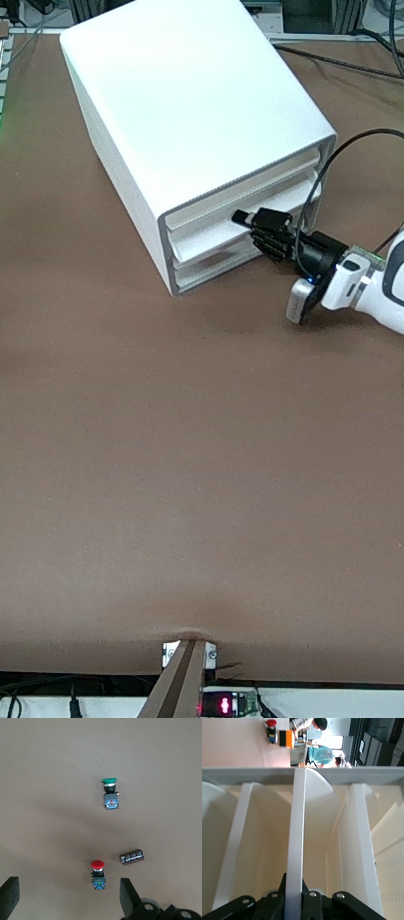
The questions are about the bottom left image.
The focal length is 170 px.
If the end effector travels 0.55 m straight along where it's pointed, does it stop short of the red button at (98,874)? (yes/no) Answer: no
State the lateral offset of the red button at (98,874) with respect to the gripper tips. Answer in metres. Roughly is fine. Positive means right. Answer: 0.06
